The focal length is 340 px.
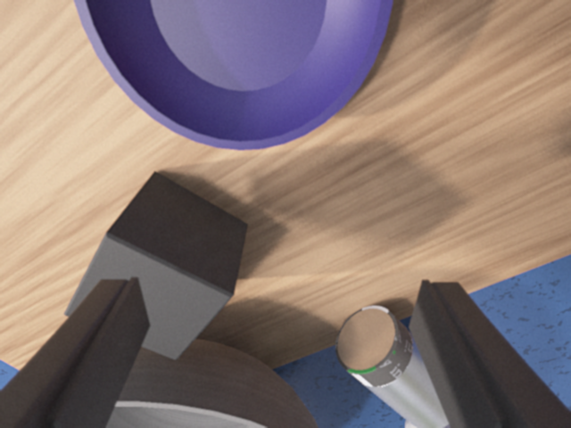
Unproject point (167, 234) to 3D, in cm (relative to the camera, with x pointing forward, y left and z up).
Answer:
(10.9, 3.8, -0.7)

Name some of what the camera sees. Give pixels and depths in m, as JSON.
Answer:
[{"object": "battery", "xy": [389, 365], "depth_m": 0.141}, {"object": "cube", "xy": [170, 260], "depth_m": 0.102}]

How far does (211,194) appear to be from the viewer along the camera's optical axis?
135mm

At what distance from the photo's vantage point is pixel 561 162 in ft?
0.41

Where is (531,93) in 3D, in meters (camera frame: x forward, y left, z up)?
(0.112, -0.081, 0.040)

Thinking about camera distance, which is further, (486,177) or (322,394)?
(322,394)

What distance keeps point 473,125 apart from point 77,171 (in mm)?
147

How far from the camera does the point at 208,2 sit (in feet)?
0.32

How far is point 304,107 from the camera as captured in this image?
0.343ft

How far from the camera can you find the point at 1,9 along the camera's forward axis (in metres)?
0.10

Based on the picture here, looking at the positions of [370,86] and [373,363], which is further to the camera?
[373,363]

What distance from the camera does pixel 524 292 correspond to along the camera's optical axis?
0.16 meters

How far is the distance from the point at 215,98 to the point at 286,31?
0.03m

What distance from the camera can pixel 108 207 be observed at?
0.457 ft

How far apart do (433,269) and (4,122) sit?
179 millimetres

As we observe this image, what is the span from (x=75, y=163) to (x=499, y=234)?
0.17 meters

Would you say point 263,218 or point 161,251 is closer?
point 161,251

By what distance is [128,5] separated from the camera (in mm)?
94
